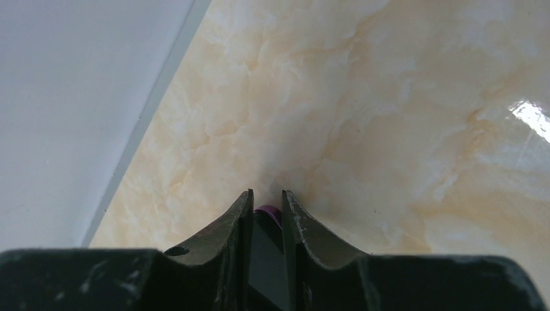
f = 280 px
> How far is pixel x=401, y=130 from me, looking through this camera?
4.6 inches
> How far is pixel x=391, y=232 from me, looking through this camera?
5.0 inches
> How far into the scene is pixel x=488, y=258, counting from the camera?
1.3 inches
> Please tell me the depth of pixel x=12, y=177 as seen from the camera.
7.8 inches
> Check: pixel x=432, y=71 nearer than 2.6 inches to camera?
no
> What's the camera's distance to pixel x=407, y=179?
4.7 inches
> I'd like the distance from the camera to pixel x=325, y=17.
4.9 inches
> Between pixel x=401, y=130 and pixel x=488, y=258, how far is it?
3.6 inches
